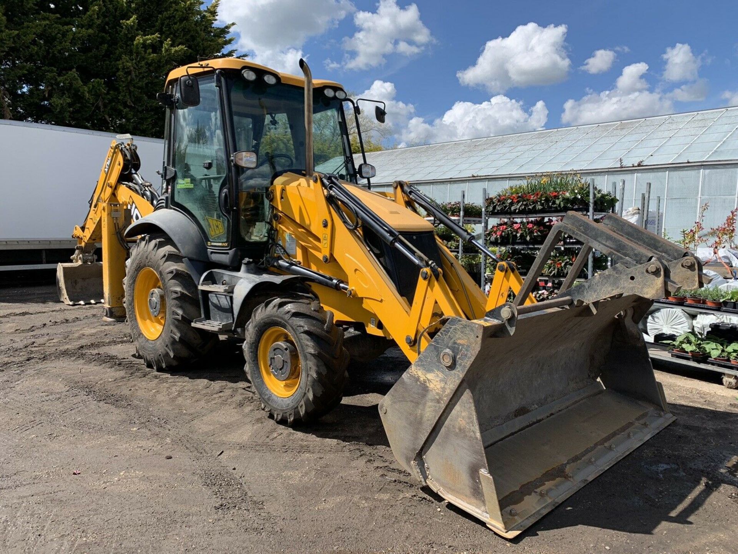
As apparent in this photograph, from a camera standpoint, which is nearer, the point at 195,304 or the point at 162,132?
the point at 195,304

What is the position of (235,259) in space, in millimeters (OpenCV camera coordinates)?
(-1281, -168, 5262)

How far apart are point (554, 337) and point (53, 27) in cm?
1823

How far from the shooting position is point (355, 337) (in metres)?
4.98

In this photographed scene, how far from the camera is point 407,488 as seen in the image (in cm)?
362

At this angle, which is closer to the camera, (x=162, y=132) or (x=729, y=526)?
(x=729, y=526)

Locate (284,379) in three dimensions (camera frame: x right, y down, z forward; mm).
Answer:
(-691, 835, 4473)

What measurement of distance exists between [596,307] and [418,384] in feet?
4.66

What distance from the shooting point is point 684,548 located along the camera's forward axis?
3033 millimetres

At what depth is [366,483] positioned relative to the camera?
12.1ft

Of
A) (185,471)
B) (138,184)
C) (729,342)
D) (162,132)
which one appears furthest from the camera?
(162,132)

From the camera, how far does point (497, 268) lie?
4336mm

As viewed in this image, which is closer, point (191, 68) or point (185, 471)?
point (185, 471)

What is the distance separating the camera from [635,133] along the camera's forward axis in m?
17.4

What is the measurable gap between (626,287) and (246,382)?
392 centimetres

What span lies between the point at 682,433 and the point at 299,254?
3.63 metres

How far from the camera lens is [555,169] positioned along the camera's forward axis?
1688 cm

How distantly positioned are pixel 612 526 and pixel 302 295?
275 cm

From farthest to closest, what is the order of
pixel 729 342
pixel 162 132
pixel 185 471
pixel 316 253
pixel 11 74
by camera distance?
pixel 162 132, pixel 11 74, pixel 729 342, pixel 316 253, pixel 185 471

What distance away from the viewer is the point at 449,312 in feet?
12.7

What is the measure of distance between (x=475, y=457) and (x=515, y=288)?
1.68 meters

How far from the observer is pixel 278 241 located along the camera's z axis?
5.15 meters

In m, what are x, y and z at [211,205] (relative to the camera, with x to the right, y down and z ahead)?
(-1.59, -0.72, 5.54)
